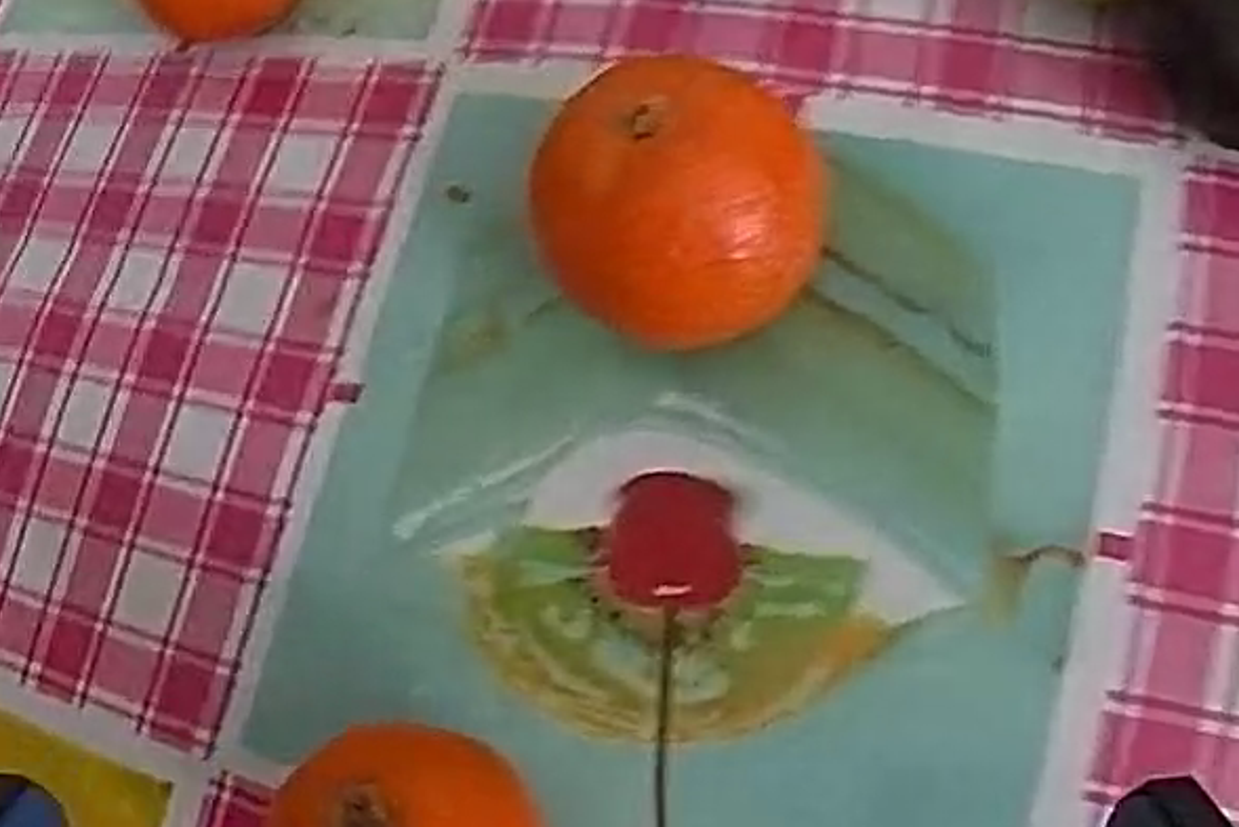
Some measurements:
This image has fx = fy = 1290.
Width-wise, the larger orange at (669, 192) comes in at 3.9 cm.
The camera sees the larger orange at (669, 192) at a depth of 15.8 cm.
